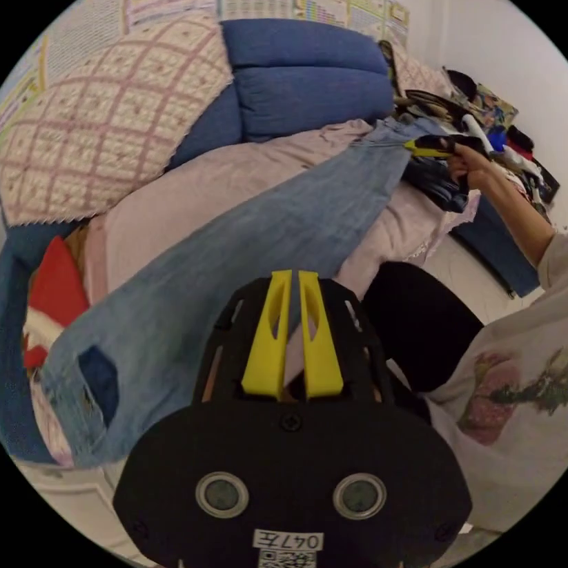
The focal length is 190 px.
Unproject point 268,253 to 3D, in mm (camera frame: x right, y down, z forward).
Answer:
(-26, -52, 329)

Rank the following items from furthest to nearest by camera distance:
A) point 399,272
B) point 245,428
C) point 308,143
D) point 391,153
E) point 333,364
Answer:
1. point 308,143
2. point 391,153
3. point 399,272
4. point 333,364
5. point 245,428

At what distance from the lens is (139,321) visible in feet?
0.877

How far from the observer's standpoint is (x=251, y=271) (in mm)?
313

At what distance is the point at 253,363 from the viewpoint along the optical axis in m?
0.072

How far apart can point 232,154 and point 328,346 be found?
2.169ft

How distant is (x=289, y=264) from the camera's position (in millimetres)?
316

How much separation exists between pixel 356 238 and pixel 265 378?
1.096ft

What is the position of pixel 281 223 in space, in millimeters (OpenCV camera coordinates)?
(-5, -115, 364)

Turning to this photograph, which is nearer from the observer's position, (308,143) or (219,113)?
(219,113)

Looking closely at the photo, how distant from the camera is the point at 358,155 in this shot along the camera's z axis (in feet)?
1.541

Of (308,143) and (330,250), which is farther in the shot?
(308,143)

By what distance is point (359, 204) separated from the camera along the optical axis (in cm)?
38.7

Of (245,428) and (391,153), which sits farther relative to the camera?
(391,153)

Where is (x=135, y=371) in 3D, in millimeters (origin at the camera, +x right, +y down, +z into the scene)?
(-230, 137, 235)

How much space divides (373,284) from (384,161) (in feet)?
1.203

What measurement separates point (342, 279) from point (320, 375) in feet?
0.869

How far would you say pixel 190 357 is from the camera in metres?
0.256

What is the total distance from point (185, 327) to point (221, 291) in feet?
0.261

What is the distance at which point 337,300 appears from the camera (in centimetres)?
9.7

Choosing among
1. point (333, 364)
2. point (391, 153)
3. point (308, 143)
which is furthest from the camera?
point (308, 143)

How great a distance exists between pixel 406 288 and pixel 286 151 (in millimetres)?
545

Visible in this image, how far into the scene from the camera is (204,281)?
1.005 feet
